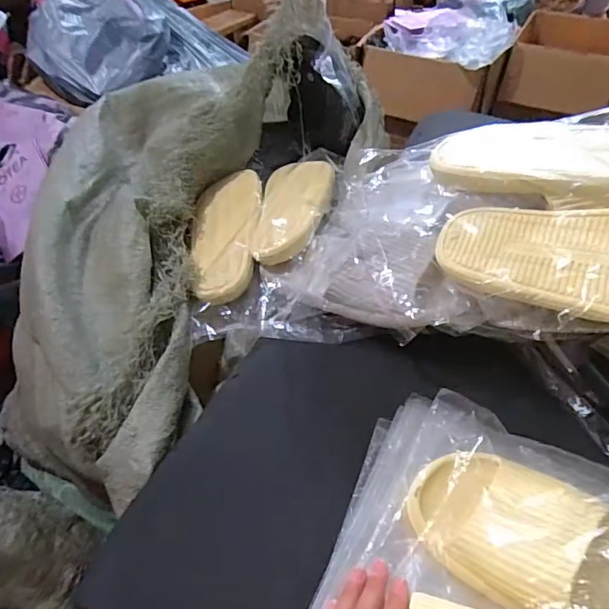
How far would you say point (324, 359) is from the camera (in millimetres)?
564

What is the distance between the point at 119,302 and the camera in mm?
584

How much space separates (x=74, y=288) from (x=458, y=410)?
17.60 inches

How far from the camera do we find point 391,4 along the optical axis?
216.4cm

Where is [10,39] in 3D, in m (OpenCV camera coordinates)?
(-0.844, -0.760, 1.474)

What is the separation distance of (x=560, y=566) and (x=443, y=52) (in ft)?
6.168

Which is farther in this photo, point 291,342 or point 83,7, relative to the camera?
point 83,7

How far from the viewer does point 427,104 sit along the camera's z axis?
1919 mm

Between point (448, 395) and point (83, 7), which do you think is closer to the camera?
point (448, 395)

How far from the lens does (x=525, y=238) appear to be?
46.3 centimetres

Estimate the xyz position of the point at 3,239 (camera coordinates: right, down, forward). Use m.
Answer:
(-0.718, -0.155, 1.216)

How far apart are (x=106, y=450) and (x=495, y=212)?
0.446 m

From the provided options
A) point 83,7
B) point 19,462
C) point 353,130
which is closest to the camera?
point 353,130

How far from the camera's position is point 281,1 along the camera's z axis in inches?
29.22

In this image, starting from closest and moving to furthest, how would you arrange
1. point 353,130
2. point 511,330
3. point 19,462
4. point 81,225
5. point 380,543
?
point 380,543, point 511,330, point 81,225, point 353,130, point 19,462

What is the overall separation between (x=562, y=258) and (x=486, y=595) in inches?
10.90

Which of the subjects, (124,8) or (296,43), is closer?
(296,43)

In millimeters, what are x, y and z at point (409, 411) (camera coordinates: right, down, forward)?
(98, 100, 475)

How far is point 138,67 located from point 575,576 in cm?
137.4

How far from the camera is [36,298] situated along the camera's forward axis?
0.563 m

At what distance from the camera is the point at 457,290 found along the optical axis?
498 millimetres

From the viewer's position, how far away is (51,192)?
623 millimetres

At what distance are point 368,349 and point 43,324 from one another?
0.355 m
